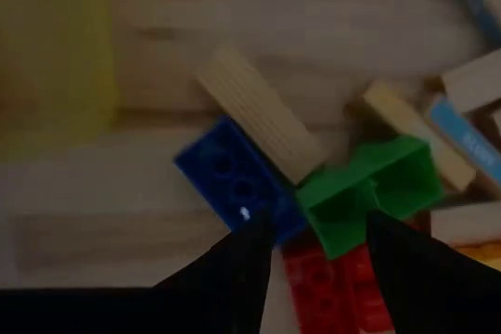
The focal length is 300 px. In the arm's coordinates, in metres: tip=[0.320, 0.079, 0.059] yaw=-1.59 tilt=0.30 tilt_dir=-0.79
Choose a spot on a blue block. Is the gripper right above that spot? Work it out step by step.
Blue block: pixel (223, 165)
Spot straight below the gripper: (296, 198)
Error right in the picture ≈ -0.034 m
Error up in the picture ≈ 0.016 m
Picture right, in the arm's axes = (cos(yaw), sin(yaw)) = (cos(-1.59), sin(-1.59)) = (-0.019, -1.000)
Picture up, in the arm's axes = (-sin(yaw), cos(yaw)) = (1.000, -0.019)
Move = error right · picture right + error up · picture up = -0.034 · (-0.019, -1.000) + 0.016 · (1.000, -0.019) = (0.017, 0.034) m
Target = tip + move = (0.320, 0.079) + (0.017, 0.034) = (0.337, 0.113) m
Length of the move = √(0.017² + 0.034²) = 0.038 m
Lined up (within 0.02 m)? 0.038 ≥ 0.02, so no
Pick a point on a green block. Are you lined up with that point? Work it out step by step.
Green block: pixel (388, 181)
Spot straight below the gripper: (296, 198)
Error right in the picture ≈ 0.049 m
Error up in the picture ≈ 0.007 m
Picture right, in the arm's axes = (cos(yaw), sin(yaw)) = (cos(-1.59), sin(-1.59)) = (-0.019, -1.000)
Picture up, in the arm's axes = (-sin(yaw), cos(yaw)) = (1.000, -0.019)
Move = error right · picture right + error up · picture up = 0.049 · (-0.019, -1.000) + 0.007 · (1.000, -0.019) = (0.006, -0.049) m
Target = tip + move = (0.320, 0.079) + (0.006, -0.049) = (0.326, 0.030) m
Length of the move = √(0.006² + (-0.049)²) = 0.049 m
Lined up (within 0.02 m)? 0.049 ≥ 0.02, so no
